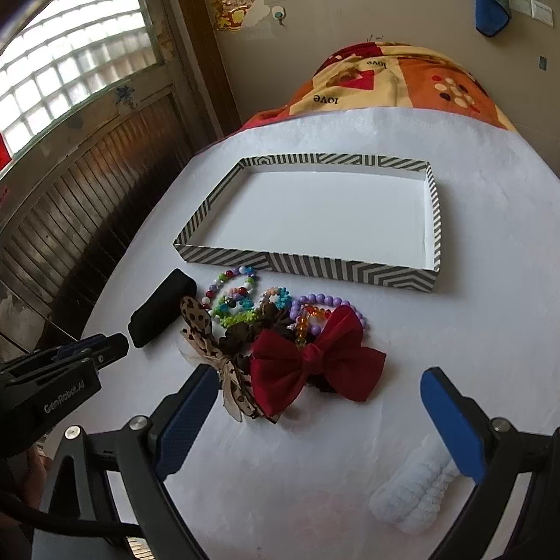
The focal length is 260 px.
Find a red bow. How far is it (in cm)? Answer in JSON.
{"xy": [279, 368], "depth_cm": 19.3}
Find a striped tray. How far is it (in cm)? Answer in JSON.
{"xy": [320, 267], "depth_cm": 27.4}
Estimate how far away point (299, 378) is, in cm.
19.6
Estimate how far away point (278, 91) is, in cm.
66.7
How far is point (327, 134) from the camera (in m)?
0.434
